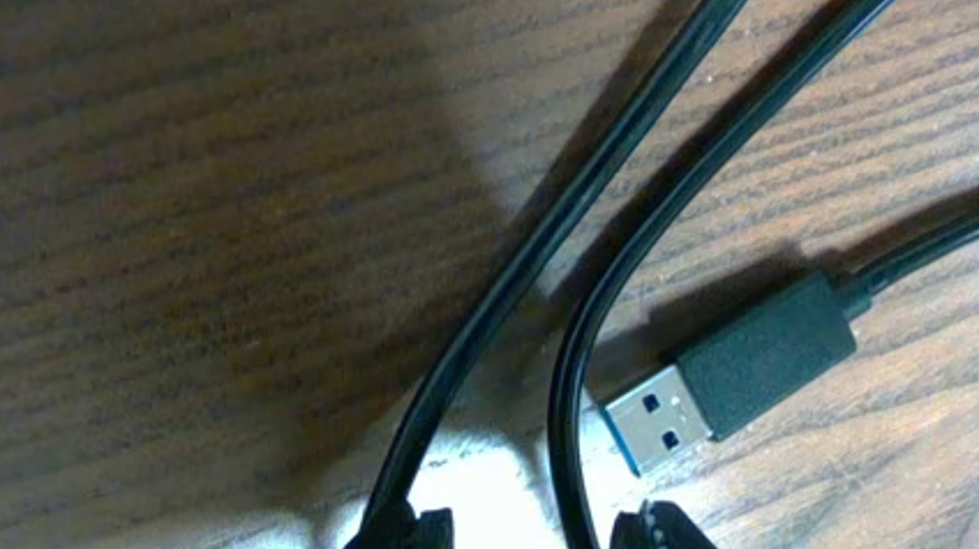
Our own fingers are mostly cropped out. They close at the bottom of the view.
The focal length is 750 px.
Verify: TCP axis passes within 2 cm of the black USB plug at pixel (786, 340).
No
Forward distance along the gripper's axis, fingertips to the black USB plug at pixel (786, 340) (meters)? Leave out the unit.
0.026
